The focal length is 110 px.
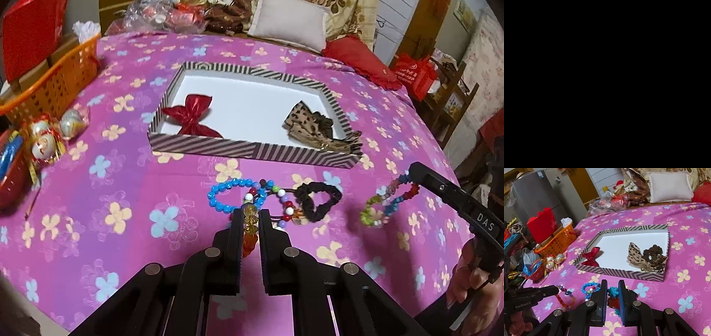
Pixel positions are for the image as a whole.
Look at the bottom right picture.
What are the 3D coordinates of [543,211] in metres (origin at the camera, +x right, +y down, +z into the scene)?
(-0.392, -0.254, 0.527)

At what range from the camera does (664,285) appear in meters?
0.216

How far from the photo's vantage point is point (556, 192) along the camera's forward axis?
1551mm

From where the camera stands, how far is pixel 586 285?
32.2 cm

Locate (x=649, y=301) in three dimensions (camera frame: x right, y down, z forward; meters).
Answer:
(0.094, 0.111, 0.203)

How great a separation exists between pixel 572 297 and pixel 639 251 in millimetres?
256

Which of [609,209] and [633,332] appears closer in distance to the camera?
[633,332]

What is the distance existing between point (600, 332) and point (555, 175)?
6.874 ft

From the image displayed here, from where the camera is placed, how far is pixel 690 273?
7.91 inches

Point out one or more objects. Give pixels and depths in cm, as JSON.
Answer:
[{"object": "red bag", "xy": [542, 227], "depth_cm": 54.1}, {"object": "brown scrunchie", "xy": [653, 251], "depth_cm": 27.7}]

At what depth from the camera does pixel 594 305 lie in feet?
0.238

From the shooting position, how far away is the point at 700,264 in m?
0.198

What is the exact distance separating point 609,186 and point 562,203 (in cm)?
100.2

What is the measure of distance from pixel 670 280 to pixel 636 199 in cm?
82.4

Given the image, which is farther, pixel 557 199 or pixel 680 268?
pixel 557 199

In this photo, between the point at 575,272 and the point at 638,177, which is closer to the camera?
the point at 575,272

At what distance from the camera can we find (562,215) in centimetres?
139.0

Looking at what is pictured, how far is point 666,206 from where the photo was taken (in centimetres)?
53.9
